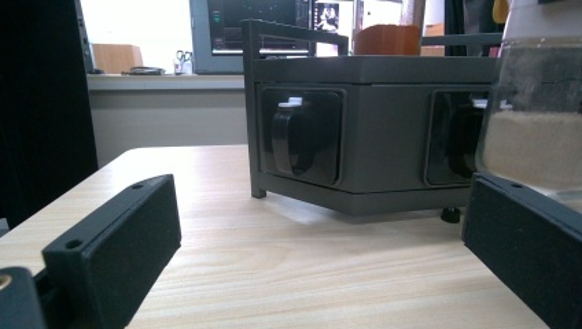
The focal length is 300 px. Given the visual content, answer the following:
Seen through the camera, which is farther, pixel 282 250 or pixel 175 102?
pixel 175 102

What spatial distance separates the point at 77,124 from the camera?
118.0 cm

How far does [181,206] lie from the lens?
0.26m

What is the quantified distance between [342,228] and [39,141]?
4.534ft

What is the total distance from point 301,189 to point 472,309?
13.6 centimetres

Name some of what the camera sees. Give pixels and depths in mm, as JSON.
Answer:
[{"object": "grey metal tray", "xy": [385, 124], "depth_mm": 205}]

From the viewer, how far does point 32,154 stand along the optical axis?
1152mm

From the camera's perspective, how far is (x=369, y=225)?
0.23 meters

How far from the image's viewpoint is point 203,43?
5.888 feet

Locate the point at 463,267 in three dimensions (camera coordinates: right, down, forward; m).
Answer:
(0.105, 0.063, 0.179)

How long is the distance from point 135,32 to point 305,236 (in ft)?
13.53

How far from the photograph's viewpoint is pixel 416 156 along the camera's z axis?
219 mm

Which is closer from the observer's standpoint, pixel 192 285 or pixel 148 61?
pixel 192 285

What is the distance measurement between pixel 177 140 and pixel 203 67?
1.742 ft

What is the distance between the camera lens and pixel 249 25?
0.23m

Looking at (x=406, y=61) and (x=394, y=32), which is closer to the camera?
(x=406, y=61)

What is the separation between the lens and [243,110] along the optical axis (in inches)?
62.71

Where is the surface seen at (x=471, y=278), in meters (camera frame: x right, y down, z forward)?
(0.104, 0.066, 0.169)
